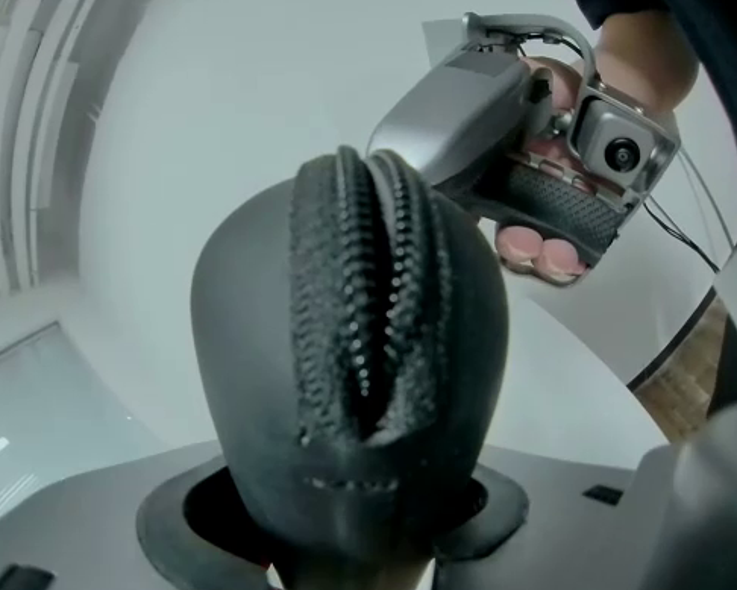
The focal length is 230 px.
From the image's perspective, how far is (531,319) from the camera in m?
0.580

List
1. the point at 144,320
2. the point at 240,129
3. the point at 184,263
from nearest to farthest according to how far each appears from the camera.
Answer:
the point at 240,129
the point at 184,263
the point at 144,320

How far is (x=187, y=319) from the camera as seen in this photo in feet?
2.698

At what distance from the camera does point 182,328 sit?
33.34 inches

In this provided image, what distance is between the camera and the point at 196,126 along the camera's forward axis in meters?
0.561

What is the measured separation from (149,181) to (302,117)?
694 millimetres

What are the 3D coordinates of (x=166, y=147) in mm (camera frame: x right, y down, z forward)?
(-723, -583, 589)

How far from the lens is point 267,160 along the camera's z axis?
589 mm

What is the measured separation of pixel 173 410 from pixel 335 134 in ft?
5.214

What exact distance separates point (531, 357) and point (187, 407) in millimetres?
1715

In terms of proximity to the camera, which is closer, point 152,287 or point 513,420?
point 513,420

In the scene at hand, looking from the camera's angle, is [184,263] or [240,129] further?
[184,263]

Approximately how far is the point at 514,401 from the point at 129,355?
1951 millimetres

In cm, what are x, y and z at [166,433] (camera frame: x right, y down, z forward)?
(-111.8, 76.0, 83.8)

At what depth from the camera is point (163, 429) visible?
0.836m

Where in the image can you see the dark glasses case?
[351,328]

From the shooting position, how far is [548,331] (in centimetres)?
56.5

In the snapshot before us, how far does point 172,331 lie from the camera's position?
0.864 metres
